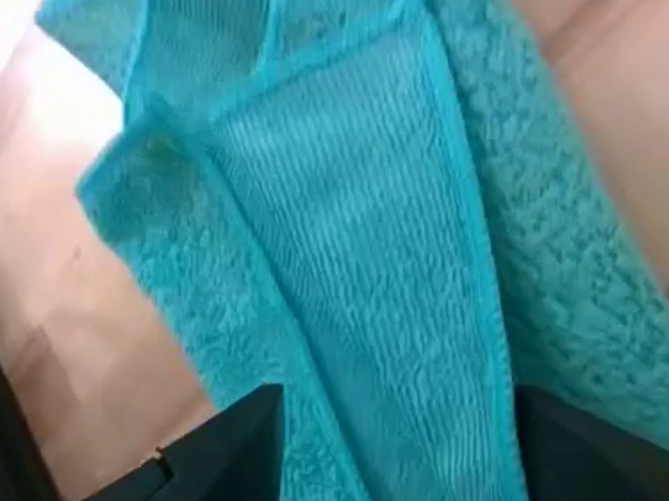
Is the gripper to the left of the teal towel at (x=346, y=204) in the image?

no

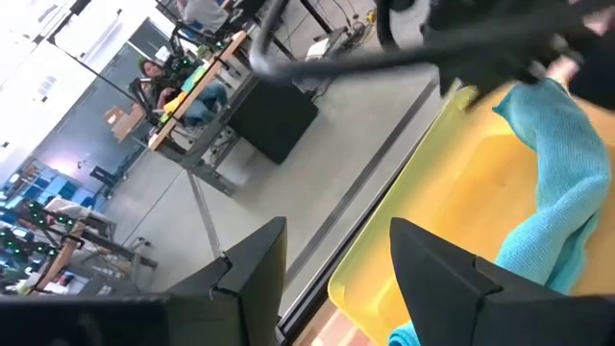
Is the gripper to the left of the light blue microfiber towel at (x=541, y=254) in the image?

yes

